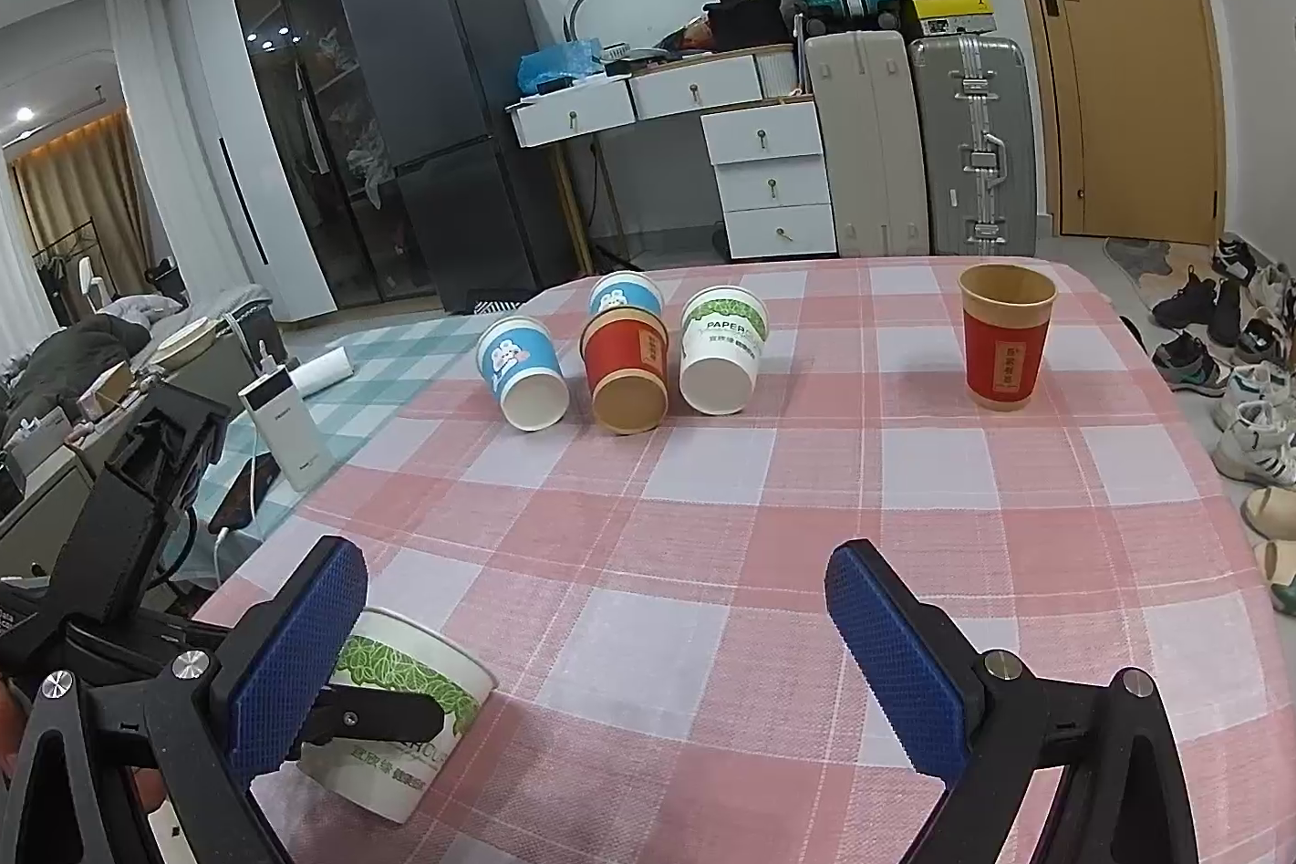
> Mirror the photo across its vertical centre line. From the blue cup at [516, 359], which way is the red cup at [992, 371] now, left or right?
Left
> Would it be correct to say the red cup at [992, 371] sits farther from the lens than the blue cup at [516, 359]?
No
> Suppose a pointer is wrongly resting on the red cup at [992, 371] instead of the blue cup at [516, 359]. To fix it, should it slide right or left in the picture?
Left
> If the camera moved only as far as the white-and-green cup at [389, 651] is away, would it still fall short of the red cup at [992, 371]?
Yes
